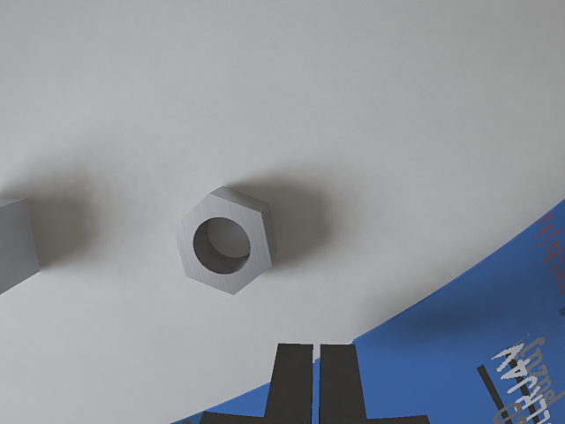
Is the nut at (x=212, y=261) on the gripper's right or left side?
Left.

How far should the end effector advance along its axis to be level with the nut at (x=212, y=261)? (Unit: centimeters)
Roughly 1.1 cm.

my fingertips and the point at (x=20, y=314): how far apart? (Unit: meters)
Roughly 0.137 m.

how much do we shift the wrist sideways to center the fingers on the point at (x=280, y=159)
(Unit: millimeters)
Left 11 mm.

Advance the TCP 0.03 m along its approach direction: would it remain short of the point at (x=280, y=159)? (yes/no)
No.

